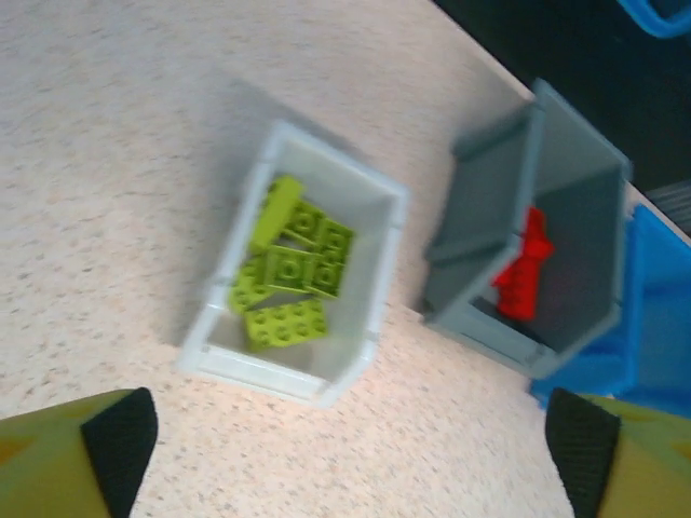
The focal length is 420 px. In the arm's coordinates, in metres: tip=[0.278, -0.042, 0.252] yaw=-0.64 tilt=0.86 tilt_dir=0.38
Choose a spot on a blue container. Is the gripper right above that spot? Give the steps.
Blue container: at (624, 371)
Going straight down, the gripper lands at: (174, 371)
Gap right in the picture ≈ 0.377 m
Gap up in the picture ≈ 0.000 m
Picture right, in the arm's axes = (cos(yaw), sin(yaw)) = (cos(-0.64), sin(-0.64)) = (0.802, -0.597)
Picture up, in the arm's axes = (-sin(yaw), cos(yaw)) = (0.597, 0.802)
Move = gap right × picture right + gap up × picture up = 0.377 × (0.802, -0.597) + 0.000 × (0.597, 0.802) = (0.302, -0.225) m
Goal = tip + move = (0.278, -0.042) + (0.302, -0.225) = (0.580, -0.267) m
Length of the move = √(0.302² + (-0.225)²) = 0.377 m
Lined up (within 0.02 m)? 0.377 ≥ 0.02, so no
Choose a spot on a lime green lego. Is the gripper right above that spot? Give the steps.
Lime green lego: at (282, 200)
Going straight down, the gripper lands at: (174, 371)
Gap right in the picture ≈ 0.063 m
Gap up in the picture ≈ 0.132 m
Picture right, in the arm's axes = (cos(yaw), sin(yaw)) = (cos(-0.64), sin(-0.64)) = (0.802, -0.597)
Picture up, in the arm's axes = (-sin(yaw), cos(yaw)) = (0.597, 0.802)
Move = gap right × picture right + gap up × picture up = 0.063 × (0.802, -0.597) + 0.132 × (0.597, 0.802) = (0.129, 0.068) m
Goal = tip + move = (0.278, -0.042) + (0.129, 0.068) = (0.407, 0.026) m
Length of the move = √(0.129² + 0.068²) = 0.146 m
Lined up (within 0.02 m)? 0.146 ≥ 0.02, so no
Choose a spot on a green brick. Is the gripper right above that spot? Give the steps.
Green brick: at (288, 264)
Going straight down, the gripper lands at: (174, 371)
Gap right in the picture ≈ 0.072 m
Gap up in the picture ≈ 0.081 m
Picture right, in the arm's axes = (cos(yaw), sin(yaw)) = (cos(-0.64), sin(-0.64)) = (0.802, -0.597)
Picture up, in the arm's axes = (-sin(yaw), cos(yaw)) = (0.597, 0.802)
Move = gap right × picture right + gap up × picture up = 0.072 × (0.802, -0.597) + 0.081 × (0.597, 0.802) = (0.106, 0.022) m
Goal = tip + move = (0.278, -0.042) + (0.106, 0.022) = (0.384, -0.020) m
Length of the move = √(0.106² + 0.022²) = 0.108 m
Lined up (within 0.02 m)? 0.108 ≥ 0.02, so no
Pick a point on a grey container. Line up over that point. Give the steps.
Grey container: at (536, 145)
Going straight down, the gripper lands at: (174, 371)
Gap right in the picture ≈ 0.266 m
Gap up in the picture ≈ 0.197 m
Picture right, in the arm's axes = (cos(yaw), sin(yaw)) = (cos(-0.64), sin(-0.64)) = (0.802, -0.597)
Picture up, in the arm's axes = (-sin(yaw), cos(yaw)) = (0.597, 0.802)
Move = gap right × picture right + gap up × picture up = 0.266 × (0.802, -0.597) + 0.197 × (0.597, 0.802) = (0.331, -0.001) m
Goal = tip + move = (0.278, -0.042) + (0.331, -0.001) = (0.609, -0.043) m
Length of the move = √(0.331² + (-0.001)²) = 0.331 m
Lined up before the move (within 0.02 m)? 0.331 ≥ 0.02, so no
